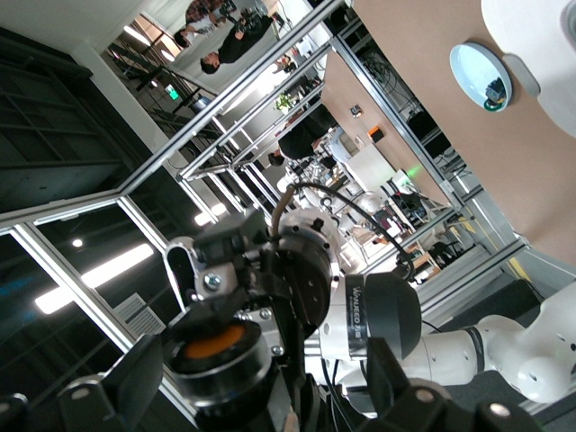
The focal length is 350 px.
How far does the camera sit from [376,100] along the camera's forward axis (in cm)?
188.0

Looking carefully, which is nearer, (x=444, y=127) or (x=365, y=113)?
(x=444, y=127)

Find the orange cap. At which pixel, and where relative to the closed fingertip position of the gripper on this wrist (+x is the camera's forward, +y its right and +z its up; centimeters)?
(214, 346), offset (2.1, -2.9, -0.9)

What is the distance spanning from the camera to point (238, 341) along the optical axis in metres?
0.187

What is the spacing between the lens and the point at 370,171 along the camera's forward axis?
115.37 inches

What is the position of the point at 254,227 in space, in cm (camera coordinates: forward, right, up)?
(27.2, -2.8, -0.8)

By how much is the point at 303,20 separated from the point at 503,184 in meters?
0.910

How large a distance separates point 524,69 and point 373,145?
252.4cm

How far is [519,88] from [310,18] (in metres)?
0.814

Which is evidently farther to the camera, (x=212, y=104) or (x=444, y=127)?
(x=212, y=104)

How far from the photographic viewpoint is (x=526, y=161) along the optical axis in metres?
0.911

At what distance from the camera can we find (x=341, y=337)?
33.2cm

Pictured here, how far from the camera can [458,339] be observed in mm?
777

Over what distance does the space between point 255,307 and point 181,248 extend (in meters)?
0.071

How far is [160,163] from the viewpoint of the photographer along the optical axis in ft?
4.873

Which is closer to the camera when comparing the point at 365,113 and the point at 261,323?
the point at 261,323

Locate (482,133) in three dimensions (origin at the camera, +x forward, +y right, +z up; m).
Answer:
(1.031, 0.574, 0.250)

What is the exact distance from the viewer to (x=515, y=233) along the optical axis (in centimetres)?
137.8
